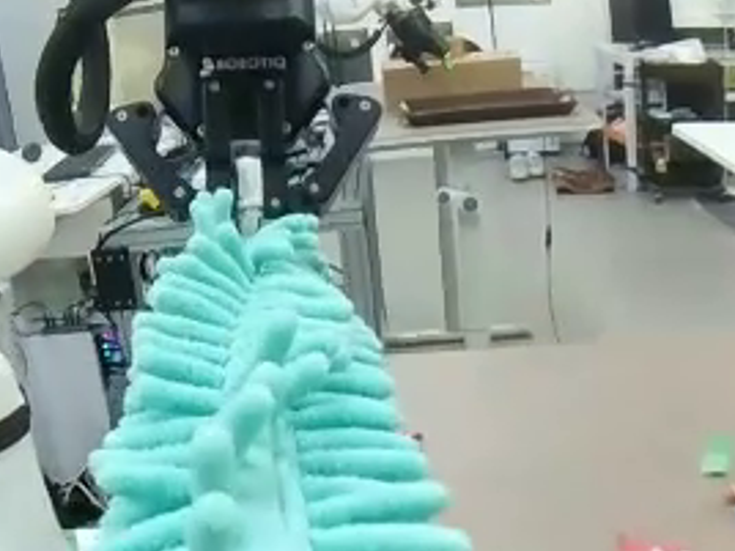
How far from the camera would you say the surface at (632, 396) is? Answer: 81.4 cm.
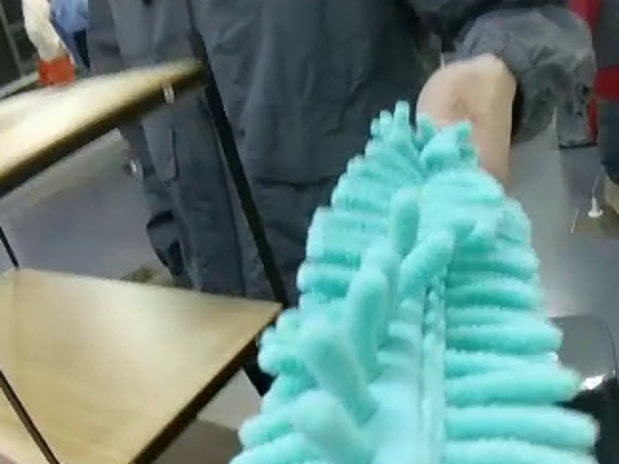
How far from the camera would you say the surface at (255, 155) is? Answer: 65.9 cm.
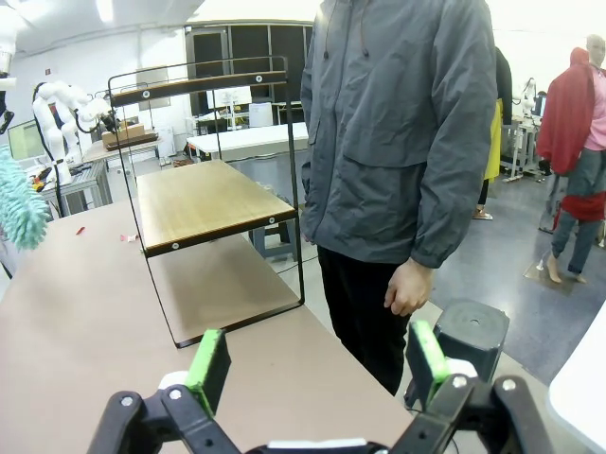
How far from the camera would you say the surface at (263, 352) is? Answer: 44.3 cm.
